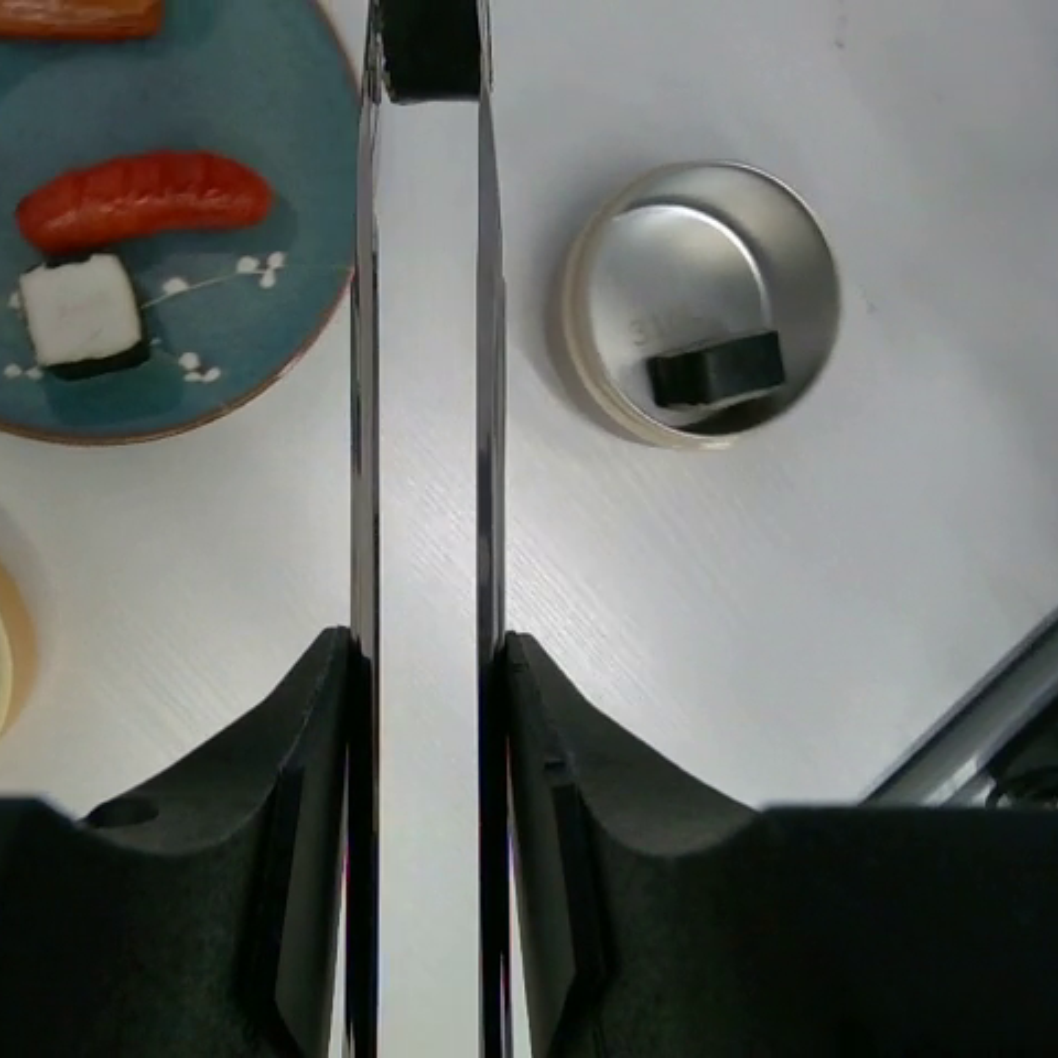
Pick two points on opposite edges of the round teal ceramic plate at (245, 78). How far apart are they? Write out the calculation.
Real span ~ 15.6 cm
Edge pixels: (68, 45), (68, 441)
Span in pixels = 441 - 45 = 396 px
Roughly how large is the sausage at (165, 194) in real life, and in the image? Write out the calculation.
Real span ~ 9.2 cm
Edge pixels: (17, 217), (264, 180)
Span in pixels = sqrt((264 - 17)**2 + (217 - 180)**2) = 250 px
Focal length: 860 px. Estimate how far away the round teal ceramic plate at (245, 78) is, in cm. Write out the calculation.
Depth = focal length * real span / span in pixels = 860 * 15.6 / 396 = 33.9 cm
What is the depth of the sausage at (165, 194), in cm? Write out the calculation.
Depth = focal length * real span / span in pixels = 860 * 9.2 / 250 = 31.6 cm
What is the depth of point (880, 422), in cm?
41.4
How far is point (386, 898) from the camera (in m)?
0.399
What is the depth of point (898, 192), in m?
0.404
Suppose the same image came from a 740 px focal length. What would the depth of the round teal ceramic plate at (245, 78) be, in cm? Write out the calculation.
Depth = focal length * real span / span in pixels = 740 * 15.6 / 396 = 29.2 cm
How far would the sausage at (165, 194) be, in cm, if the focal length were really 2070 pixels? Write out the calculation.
Depth = focal length * real span / span in pixels = 2070 * 9.2 / 250 = 76.2 cm
